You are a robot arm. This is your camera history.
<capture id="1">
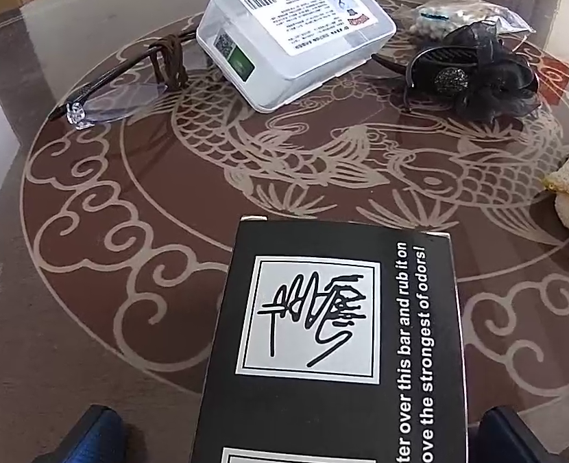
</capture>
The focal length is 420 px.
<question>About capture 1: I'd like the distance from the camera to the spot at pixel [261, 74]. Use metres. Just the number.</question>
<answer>0.176</answer>
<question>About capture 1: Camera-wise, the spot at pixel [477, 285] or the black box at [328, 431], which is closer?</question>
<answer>black box at [328, 431]</answer>
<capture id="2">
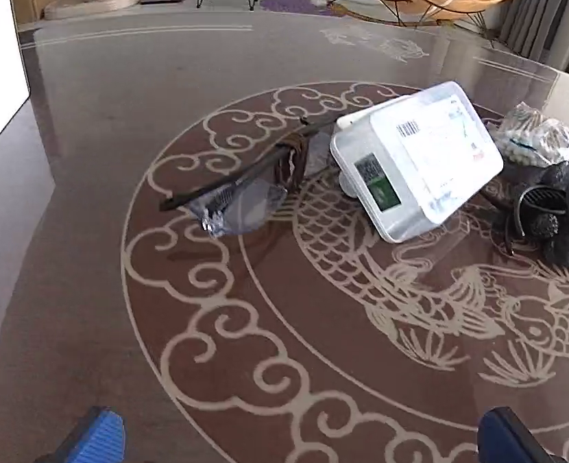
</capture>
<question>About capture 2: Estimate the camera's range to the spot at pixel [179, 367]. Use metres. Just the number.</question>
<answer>0.147</answer>
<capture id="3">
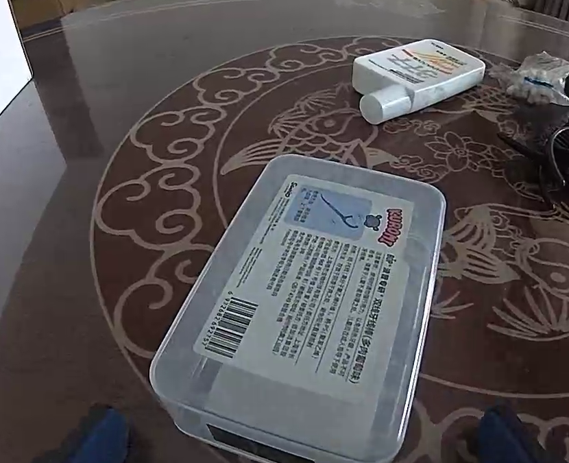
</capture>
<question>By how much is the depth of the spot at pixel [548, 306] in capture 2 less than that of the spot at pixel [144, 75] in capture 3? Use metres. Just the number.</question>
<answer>0.080</answer>
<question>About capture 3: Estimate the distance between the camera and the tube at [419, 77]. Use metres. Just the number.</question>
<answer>0.216</answer>
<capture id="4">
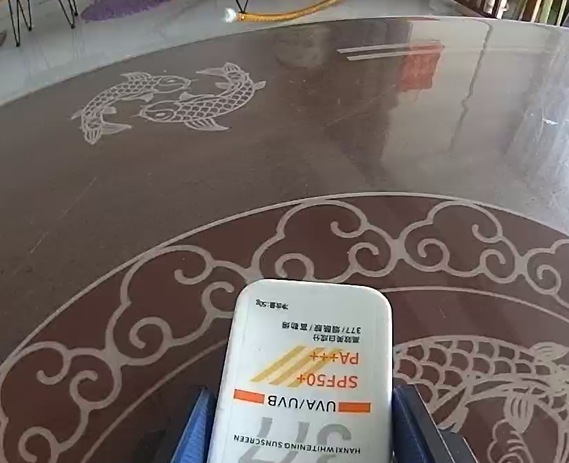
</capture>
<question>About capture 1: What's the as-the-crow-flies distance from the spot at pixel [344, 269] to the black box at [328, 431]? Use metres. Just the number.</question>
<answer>0.038</answer>
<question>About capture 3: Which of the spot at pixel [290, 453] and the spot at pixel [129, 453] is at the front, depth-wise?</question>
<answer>spot at pixel [290, 453]</answer>
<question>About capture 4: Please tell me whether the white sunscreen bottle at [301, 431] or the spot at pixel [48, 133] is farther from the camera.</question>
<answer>spot at pixel [48, 133]</answer>
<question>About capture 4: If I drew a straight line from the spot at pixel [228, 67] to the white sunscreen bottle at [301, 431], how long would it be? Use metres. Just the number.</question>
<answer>0.256</answer>
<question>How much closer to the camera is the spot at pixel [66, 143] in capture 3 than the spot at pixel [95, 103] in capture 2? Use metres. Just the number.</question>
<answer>0.070</answer>
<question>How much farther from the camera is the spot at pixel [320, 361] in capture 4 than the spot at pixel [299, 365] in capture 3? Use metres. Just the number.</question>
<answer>0.033</answer>
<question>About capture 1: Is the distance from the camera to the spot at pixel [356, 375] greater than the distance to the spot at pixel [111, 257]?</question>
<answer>No</answer>
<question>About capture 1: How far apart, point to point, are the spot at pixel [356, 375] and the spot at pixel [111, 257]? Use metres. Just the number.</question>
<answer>0.105</answer>
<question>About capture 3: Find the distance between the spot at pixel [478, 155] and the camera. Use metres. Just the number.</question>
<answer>0.191</answer>
